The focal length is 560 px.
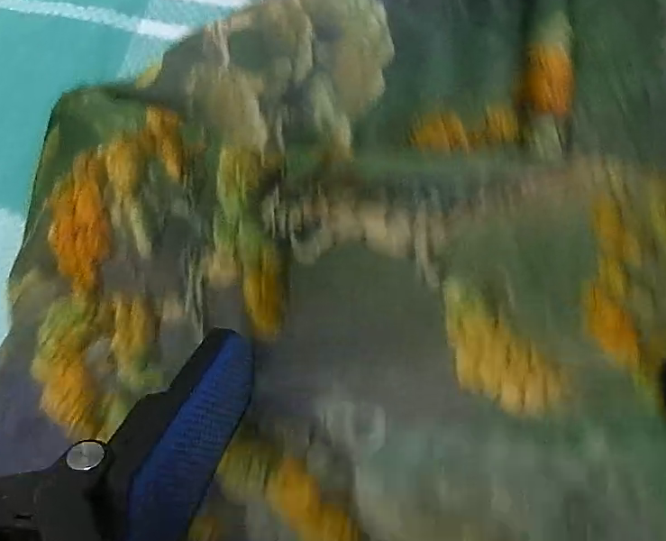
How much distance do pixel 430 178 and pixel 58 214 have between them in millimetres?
81

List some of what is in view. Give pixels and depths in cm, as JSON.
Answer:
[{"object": "blurred garment", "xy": [553, 180], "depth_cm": 10.5}]

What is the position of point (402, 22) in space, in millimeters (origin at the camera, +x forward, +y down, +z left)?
(122, -58, -15)

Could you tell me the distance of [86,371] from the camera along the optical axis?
104 mm

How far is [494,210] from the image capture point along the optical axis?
0.341ft

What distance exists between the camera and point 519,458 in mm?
90

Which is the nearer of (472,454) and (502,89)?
(472,454)

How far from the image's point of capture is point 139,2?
162mm

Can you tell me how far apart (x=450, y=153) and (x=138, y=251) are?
67 mm

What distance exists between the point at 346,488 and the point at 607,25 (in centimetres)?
11.9

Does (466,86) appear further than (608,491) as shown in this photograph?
Yes

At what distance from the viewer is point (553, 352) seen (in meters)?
0.10

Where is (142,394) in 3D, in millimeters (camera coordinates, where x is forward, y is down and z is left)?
(103, 24, 38)

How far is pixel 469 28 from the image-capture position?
119 millimetres

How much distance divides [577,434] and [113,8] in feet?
0.59

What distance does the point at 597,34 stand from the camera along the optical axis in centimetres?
11.4

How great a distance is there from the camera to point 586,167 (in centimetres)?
10.5
